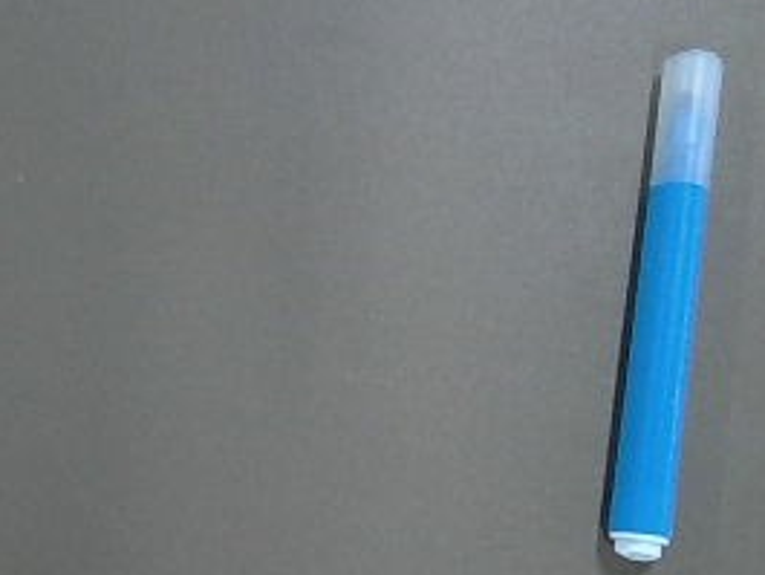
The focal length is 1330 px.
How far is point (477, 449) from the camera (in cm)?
35.2
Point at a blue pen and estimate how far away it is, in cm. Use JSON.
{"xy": [645, 509], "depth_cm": 33.8}
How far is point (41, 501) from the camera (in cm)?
35.2
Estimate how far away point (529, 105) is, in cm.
35.9
